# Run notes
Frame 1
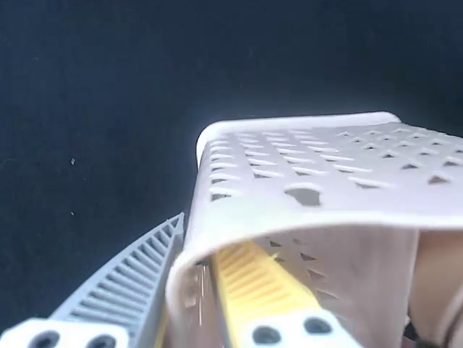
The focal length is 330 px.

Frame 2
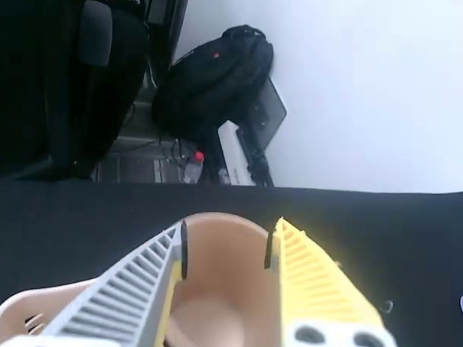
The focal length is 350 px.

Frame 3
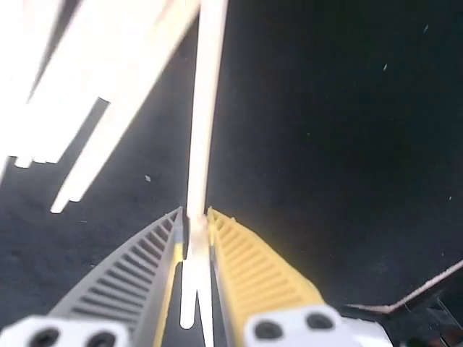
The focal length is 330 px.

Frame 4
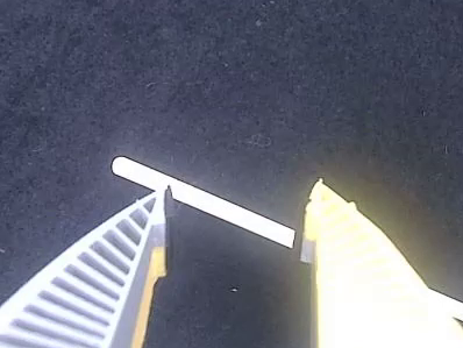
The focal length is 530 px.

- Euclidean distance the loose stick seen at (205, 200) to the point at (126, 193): 1.0 inches.
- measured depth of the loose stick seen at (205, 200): 6.7 inches.
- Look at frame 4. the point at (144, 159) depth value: 6.6 inches.
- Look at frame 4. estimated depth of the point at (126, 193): 6.5 inches.
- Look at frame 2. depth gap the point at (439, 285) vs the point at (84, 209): 4.1 inches.
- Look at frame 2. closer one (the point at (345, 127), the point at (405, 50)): The point at (405, 50).
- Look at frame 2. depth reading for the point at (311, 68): 40.2 inches.
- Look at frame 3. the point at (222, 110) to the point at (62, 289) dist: 6.4 inches.
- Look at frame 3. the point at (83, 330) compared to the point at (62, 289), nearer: The point at (83, 330).
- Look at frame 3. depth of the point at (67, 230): 8.0 inches.
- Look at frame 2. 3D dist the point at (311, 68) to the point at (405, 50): 12.2 inches.
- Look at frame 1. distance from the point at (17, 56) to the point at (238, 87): 6.4 inches.
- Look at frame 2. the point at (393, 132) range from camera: 30.9 inches.
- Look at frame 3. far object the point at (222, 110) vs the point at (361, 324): The point at (361, 324).
